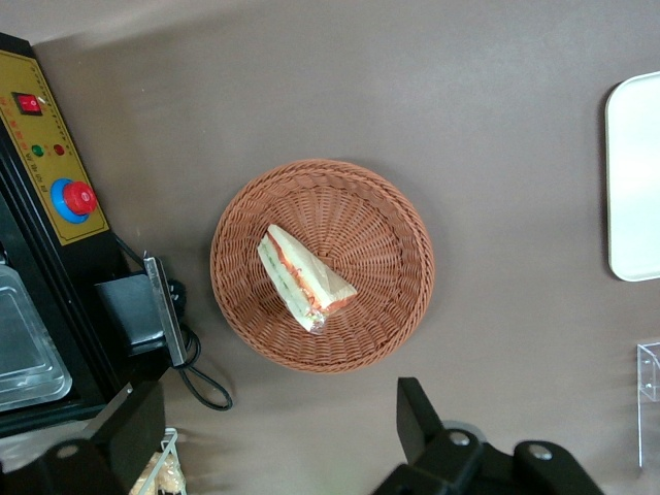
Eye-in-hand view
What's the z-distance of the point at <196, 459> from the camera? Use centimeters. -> 69 centimeters.
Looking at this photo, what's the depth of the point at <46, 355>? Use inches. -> 20 inches.
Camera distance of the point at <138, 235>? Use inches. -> 23 inches.
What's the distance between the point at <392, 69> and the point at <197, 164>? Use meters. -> 0.29 meters.
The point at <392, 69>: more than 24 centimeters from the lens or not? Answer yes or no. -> Yes.
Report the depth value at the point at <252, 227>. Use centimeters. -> 55 centimeters.
